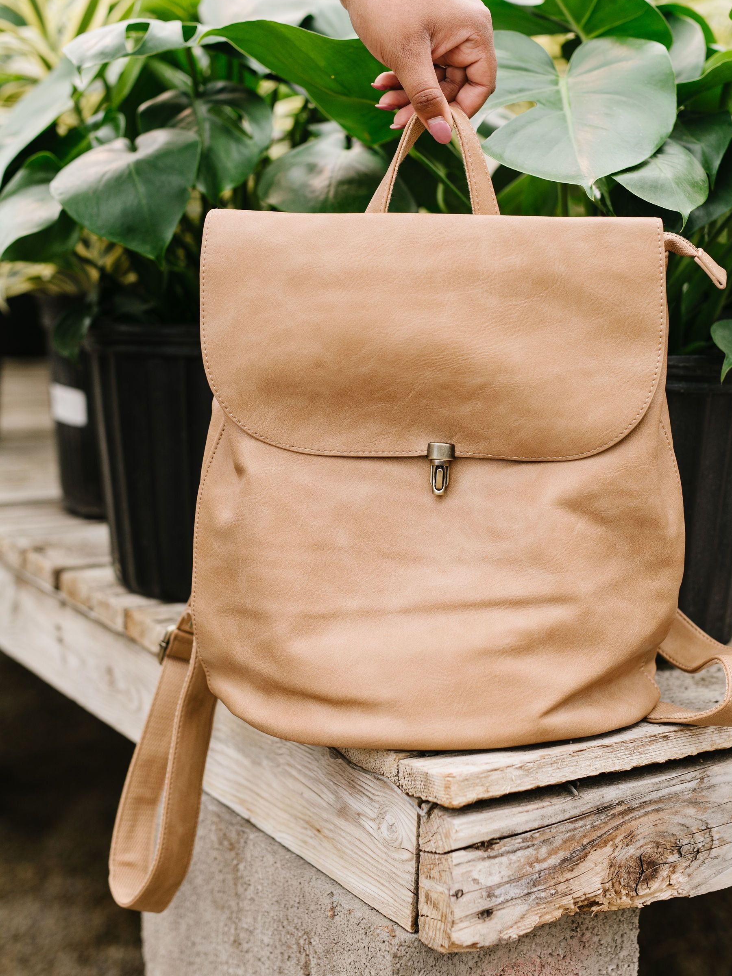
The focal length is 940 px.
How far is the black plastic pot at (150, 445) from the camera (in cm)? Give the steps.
Endpoints: (147, 324), (171, 601)
True span ≈ 26.6 cm
Apparent span = √((171 - 147)² + (601 - 324)²) = 278 px
Distance = focal length · true span / apparent span = 940 · 26.6 / 278 = 89.9 cm
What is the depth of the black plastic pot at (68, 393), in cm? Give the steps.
Endpoints: (59, 295), (85, 517)
True span ≈ 28.0 cm
Apparent span = √((85 - 59)² + (517 - 295)²) = 224 px
Distance = focal length · true span / apparent span = 940 · 28.0 / 224 = 117.5 cm
